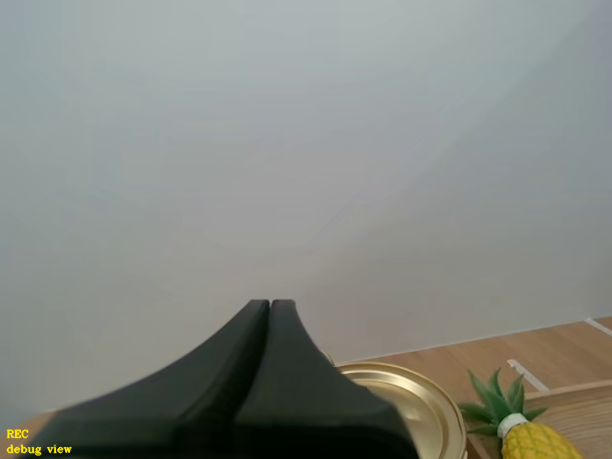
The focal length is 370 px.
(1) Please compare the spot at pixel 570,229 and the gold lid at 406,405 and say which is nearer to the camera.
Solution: gold lid at 406,405
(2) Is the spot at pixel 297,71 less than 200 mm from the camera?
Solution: no
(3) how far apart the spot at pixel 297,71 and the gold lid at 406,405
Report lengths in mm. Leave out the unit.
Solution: 371
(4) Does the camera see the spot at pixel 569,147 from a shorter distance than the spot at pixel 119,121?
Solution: no
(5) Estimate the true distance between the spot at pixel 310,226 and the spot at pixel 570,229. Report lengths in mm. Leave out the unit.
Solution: 372
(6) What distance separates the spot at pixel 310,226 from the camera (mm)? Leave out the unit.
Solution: 478
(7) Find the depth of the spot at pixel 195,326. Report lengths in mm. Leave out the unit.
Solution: 493
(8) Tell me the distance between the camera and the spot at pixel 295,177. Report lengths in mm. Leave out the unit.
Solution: 461
